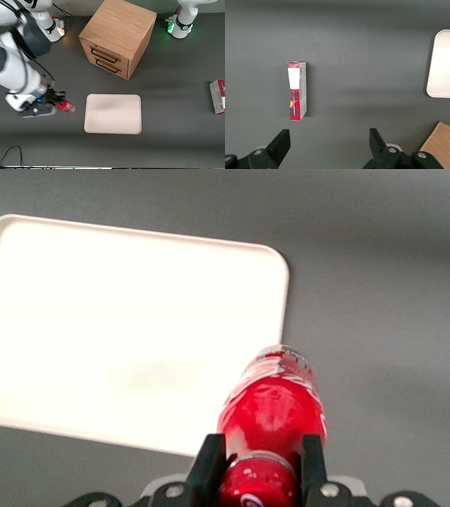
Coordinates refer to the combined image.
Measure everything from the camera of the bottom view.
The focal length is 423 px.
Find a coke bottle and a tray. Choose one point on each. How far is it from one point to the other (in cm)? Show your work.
Coke bottle: at (267, 429), depth ≈ 15.0 cm
Tray: at (60, 269), depth ≈ 52.4 cm
Gap across the image ≈ 29.0 cm
Depth gap = 52.4 − 15.0 = 37.4 cm
Total distance = √(gap across the image² + depth gap²) = √(29.0² + 37.4²) = 47.3 cm
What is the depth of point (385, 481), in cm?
51.7
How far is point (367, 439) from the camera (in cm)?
51.6
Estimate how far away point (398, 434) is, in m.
0.514
